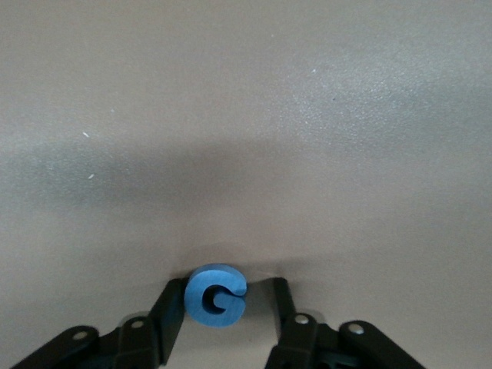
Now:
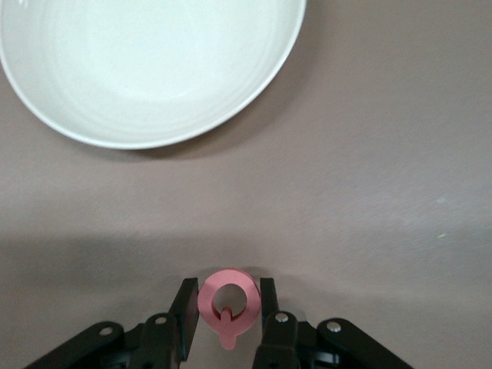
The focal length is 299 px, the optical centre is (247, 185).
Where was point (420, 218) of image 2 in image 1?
[64, 159]
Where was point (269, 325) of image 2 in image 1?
on the gripper
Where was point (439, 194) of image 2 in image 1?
[82, 126]
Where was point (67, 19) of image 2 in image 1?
out of view
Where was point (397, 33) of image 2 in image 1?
out of view
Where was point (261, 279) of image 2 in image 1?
on the gripper
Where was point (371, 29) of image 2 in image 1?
out of view
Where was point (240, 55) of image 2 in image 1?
out of view
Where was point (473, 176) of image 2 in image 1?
[120, 97]
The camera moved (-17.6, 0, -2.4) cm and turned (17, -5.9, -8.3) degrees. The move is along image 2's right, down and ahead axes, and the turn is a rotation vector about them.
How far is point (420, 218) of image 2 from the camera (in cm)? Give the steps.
In image 1: (64, 159)
Lens distortion: small
Corrected for the turn = (64, 159) rotated by (-17, 5.9, 8.3) degrees = (102, 224)
Disparity in x = 102 − 420 = -318 px
Pixels from centre = 102 − 247 = -145 px
Depth = (focal length × move right − pixels from centre × move ahead) ÷ disparity = (299 × (-17.6) − (-145) × (-2.4)) ÷ (-318) = (-5262.4 − 348) ÷ (-318) = -5610.4 ÷ (-318) = 17.6 cm
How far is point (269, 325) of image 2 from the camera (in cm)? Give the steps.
In image 1: it moves with the camera, so can't triangulate
Depth ≈ 11.1 cm
